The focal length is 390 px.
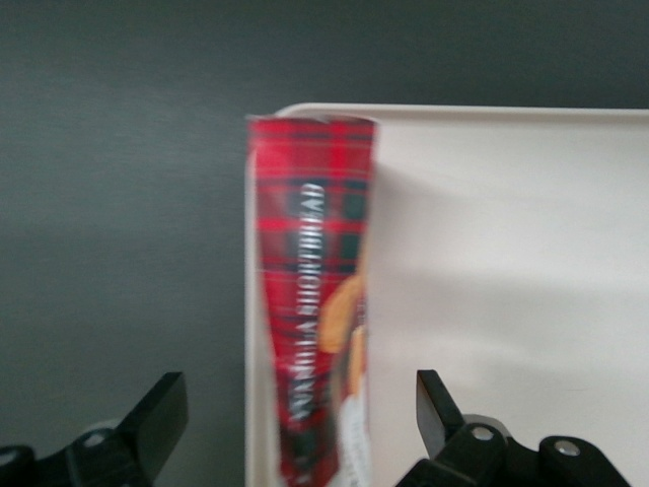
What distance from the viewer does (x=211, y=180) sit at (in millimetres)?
230

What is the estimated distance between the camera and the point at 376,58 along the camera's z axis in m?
0.223

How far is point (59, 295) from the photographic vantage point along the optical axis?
9.33 inches

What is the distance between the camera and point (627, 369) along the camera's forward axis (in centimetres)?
23.3

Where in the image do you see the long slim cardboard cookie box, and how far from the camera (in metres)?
(308, 294), 0.118 metres

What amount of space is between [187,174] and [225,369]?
0.119 meters

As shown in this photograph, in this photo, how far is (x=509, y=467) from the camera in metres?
0.097

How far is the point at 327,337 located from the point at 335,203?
0.041 metres

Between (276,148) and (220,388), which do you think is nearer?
(276,148)

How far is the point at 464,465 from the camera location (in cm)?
8.9

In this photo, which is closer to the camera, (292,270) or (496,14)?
(292,270)

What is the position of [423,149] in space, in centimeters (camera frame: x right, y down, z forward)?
(5.5, -5.7, 22.6)

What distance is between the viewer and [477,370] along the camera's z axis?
0.769ft

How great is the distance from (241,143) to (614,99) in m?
0.214

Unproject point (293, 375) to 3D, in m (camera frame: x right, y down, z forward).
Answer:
(-0.010, 0.039, 0.121)

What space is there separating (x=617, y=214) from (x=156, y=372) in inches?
11.37

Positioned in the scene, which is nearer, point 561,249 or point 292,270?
point 292,270

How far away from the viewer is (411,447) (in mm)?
238
